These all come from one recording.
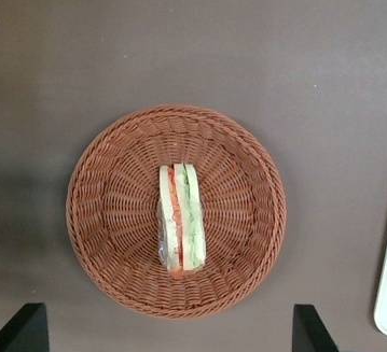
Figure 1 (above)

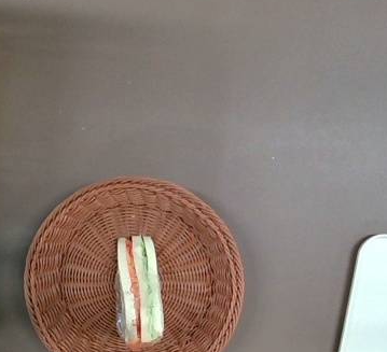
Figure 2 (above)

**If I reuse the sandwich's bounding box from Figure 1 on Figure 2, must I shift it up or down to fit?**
down

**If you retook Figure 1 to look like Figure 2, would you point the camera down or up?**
up

